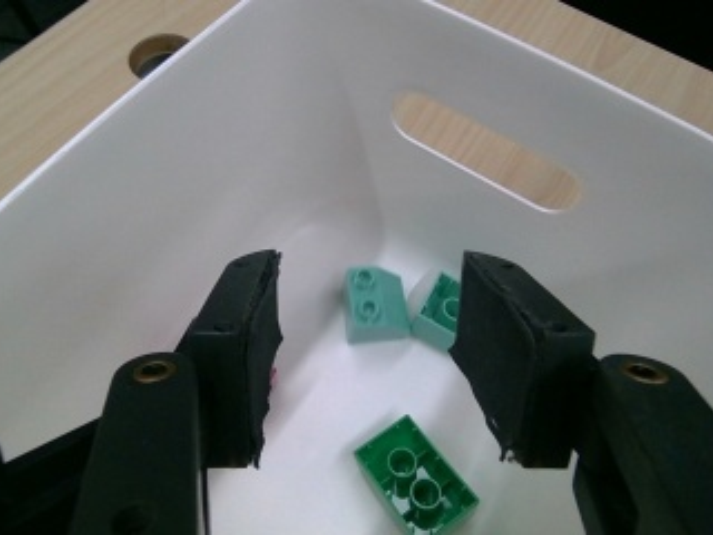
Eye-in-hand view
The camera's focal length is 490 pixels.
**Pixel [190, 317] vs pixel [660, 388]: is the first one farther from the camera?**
yes

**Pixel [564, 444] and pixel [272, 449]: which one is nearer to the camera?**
pixel [564, 444]

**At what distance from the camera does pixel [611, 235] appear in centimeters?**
19.5

